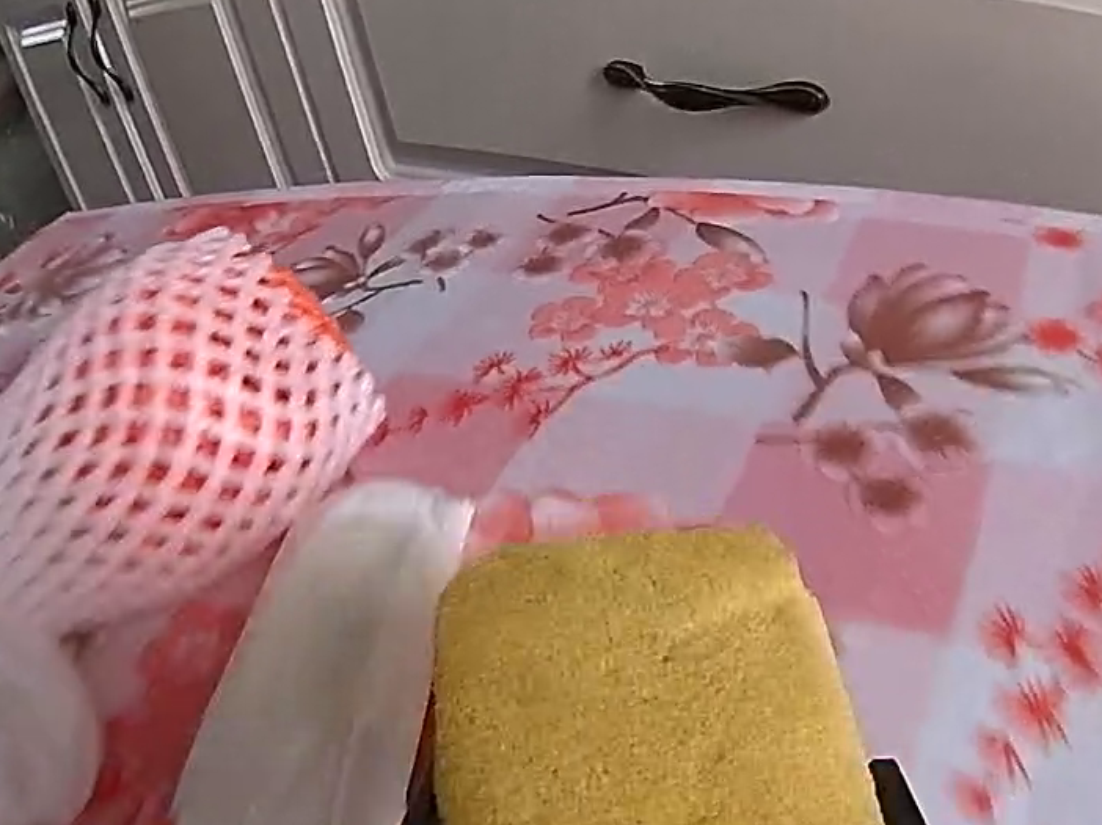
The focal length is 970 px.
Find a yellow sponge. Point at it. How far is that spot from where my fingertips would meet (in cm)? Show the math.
Where the fingertips would meet: at (667, 816), depth ≈ 12.9 cm
Yellow sponge: at (650, 802), depth ≈ 10.2 cm
Forward = object depth - fingertip depth = 10.2 - 12.9 = -2.7 cm
Right of the fingertips ≈ -0.2 cm
Down from the fingertips ≈ -0.9 cm
Straight-line distance = sqrt(forward^2 + right^2 + down^2) = sqrt((-2.7)^2 + (-0.2)^2 + (-0.9)^2) = 2.9 cm
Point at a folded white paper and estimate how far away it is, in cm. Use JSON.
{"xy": [321, 692], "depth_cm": 16.6}
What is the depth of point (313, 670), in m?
0.17
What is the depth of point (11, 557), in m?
0.17
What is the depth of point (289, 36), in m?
0.60
